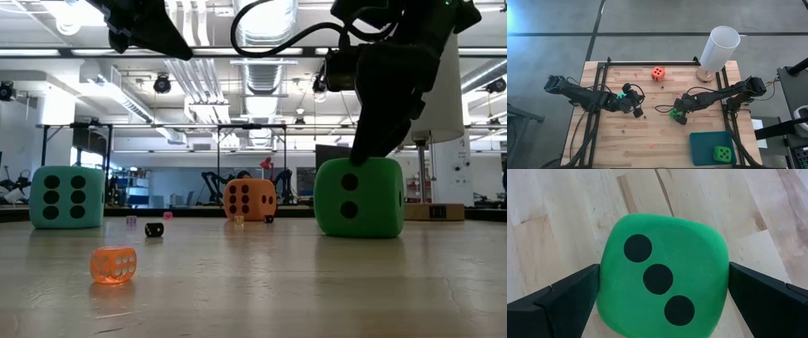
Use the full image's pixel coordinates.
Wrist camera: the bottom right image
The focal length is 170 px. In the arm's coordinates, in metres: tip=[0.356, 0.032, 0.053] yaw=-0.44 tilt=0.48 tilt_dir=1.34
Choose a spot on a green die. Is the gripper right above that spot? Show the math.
Green die: pixel (662, 276)
Going straight down, the gripper lands at: (666, 272)
Gap right in the image: about -0.002 m
Gap up in the image: about -0.002 m
Image right, in the arm's axes = (cos(yaw), sin(yaw)) = (cos(-0.44), sin(-0.44)) = (0.905, -0.426)
Image up, in the arm's axes = (-sin(yaw), cos(yaw)) = (0.426, 0.905)
Move = gap right * image right + gap up * image up = -0.002 * (0.905, -0.426) + (-0.002) * (0.426, 0.905) = (-0.003, -0.001) m
Target = tip + move = (0.356, 0.032) + (-0.003, -0.001) = (0.353, 0.031) m
Distance to move = sqrt((-0.003)^2 + (-0.001)^2) = 0.003 m
Lined up (within 0.02 m)? 0.003 < 0.02, so yes
